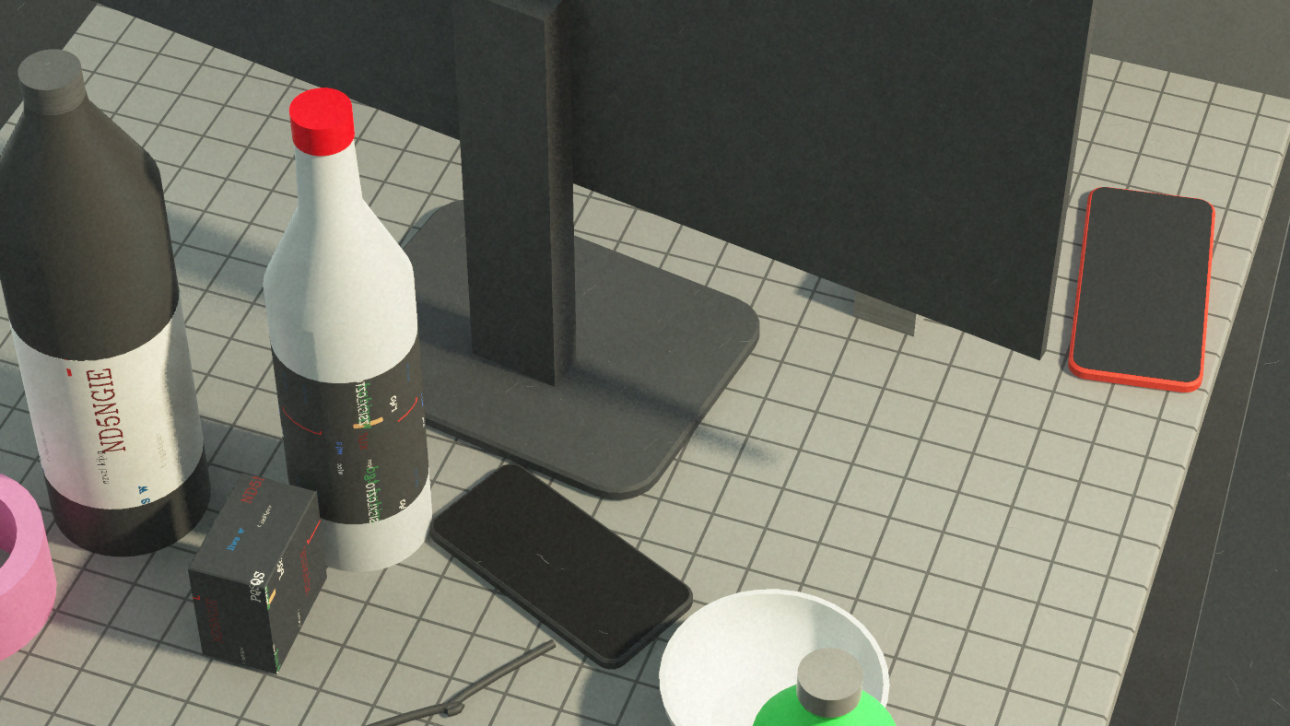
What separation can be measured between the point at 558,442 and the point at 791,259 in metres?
0.189

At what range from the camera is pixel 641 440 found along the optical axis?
162.6 centimetres

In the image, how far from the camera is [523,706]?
151.1cm

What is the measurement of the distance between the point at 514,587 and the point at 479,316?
0.572ft

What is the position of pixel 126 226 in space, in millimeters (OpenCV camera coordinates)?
(-254, -67, 1419)

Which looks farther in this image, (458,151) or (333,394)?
(458,151)

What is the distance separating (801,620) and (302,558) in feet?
0.864

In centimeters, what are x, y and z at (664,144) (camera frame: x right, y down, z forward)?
(1.0, -11.4, 151.4)

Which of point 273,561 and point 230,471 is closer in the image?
point 273,561

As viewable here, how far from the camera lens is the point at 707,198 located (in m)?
1.526

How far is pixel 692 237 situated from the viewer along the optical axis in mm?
1754

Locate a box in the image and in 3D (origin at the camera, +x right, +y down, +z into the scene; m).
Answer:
(258, 573), at (-0.197, 0.107, 1.478)

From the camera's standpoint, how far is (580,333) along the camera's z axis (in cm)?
168.4

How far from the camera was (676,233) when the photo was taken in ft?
5.761

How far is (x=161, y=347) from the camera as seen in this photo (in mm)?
1489

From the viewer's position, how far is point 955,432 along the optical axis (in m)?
1.644

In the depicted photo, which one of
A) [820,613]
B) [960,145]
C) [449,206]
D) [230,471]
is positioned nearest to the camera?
[960,145]

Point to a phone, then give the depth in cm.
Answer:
(561, 566), 156.5 cm

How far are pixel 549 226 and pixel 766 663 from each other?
0.262 meters
